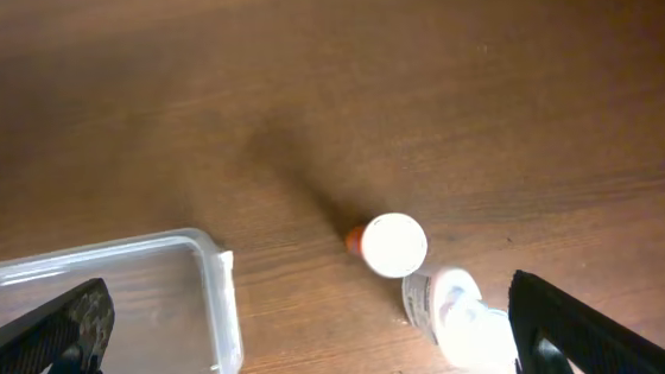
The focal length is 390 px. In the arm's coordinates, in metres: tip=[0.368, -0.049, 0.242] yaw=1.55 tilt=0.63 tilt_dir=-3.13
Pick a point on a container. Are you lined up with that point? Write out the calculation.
Container: at (164, 271)
Spot straight below the gripper: (302, 253)
Offset right in the picture ≈ -0.125 m
Offset up in the picture ≈ -0.017 m
Picture right, in the arm's axes = (cos(yaw), sin(yaw)) = (cos(1.55), sin(1.55)) = (0.021, 1.000)
Picture up, in the arm's axes = (-sin(yaw), cos(yaw)) = (-1.000, 0.021)
Move = offset right · picture right + offset up · picture up = -0.125 · (0.021, 1.000) + (-0.017) · (-1.000, 0.021) = (0.014, -0.125) m
New position = tip + move = (0.368, -0.049) + (0.014, -0.125) = (0.382, -0.174) m
Length of the move = √(0.014² + (-0.125)²) = 0.126 m
Lined up (within 0.02 m)? 0.126 ≥ 0.02, so no
